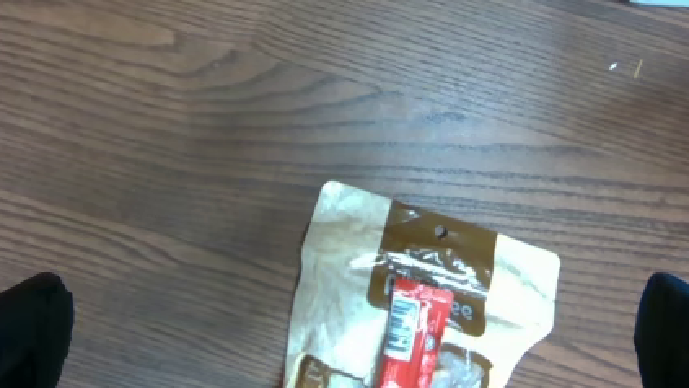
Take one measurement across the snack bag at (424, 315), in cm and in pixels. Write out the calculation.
True span: about 15.3 cm
Endpoints: (294, 294), (545, 335)
Span in pixels = sqrt((545 - 294)^2 + (335 - 294)^2) = 254 px
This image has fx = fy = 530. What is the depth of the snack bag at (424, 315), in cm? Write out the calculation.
Distance from the camera = focal length * true span / span in pixels = 530 * 15.3 / 254 = 31.9 cm
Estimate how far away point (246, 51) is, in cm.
33.2
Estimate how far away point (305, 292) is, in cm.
31.8
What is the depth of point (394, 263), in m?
0.309
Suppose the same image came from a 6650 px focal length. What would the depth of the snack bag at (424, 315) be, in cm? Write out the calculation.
Distance from the camera = focal length * true span / span in pixels = 6650 * 15.3 / 254 = 400.6 cm
